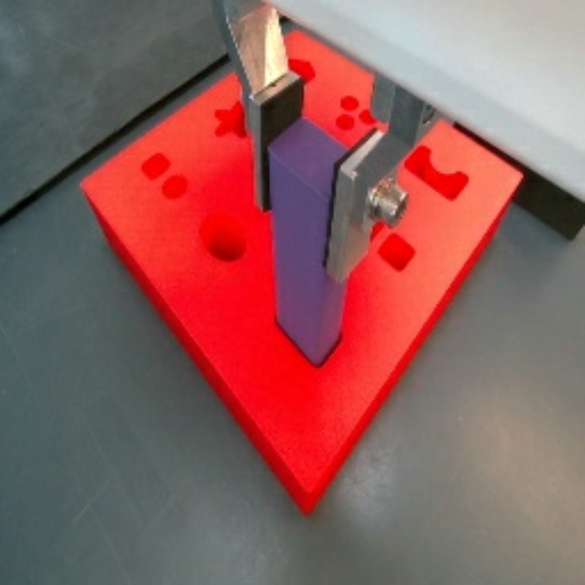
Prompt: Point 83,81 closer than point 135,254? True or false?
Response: false

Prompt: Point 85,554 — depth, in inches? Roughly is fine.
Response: 8

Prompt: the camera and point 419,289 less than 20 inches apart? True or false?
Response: true

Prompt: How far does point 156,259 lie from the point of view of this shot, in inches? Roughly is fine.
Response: 9

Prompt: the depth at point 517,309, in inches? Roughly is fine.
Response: 10

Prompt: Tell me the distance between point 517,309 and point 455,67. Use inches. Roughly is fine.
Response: 10

